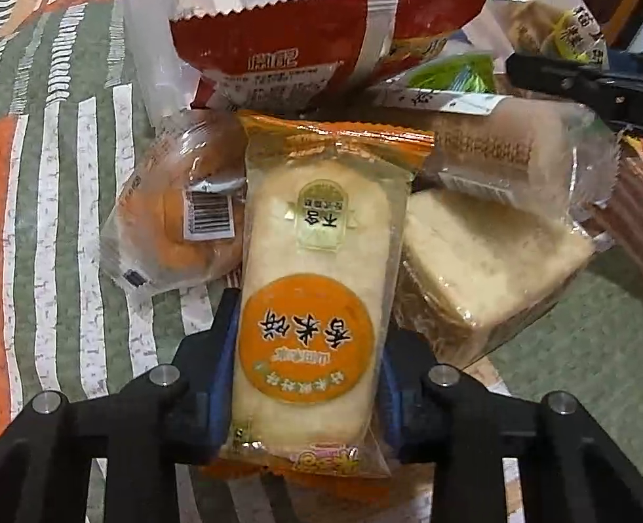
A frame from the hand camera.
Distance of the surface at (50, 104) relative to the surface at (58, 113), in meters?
Estimated: 0.01 m.
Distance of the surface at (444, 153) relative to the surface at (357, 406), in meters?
Estimated: 0.09 m.
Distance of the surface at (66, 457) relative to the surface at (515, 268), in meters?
Estimated: 0.13 m.
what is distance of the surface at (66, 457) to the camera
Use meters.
0.06 m.
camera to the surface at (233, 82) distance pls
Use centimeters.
I'd say 11 cm.
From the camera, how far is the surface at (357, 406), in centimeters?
Estimated at 9 cm.
